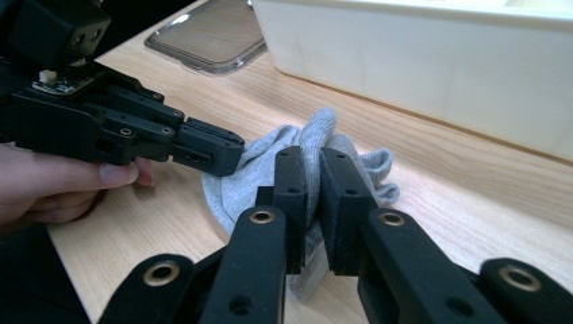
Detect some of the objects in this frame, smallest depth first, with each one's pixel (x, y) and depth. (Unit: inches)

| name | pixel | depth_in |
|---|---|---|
| white plastic bin | [503, 73] | 5.6 |
| clear plastic lid | [216, 37] | 14.3 |

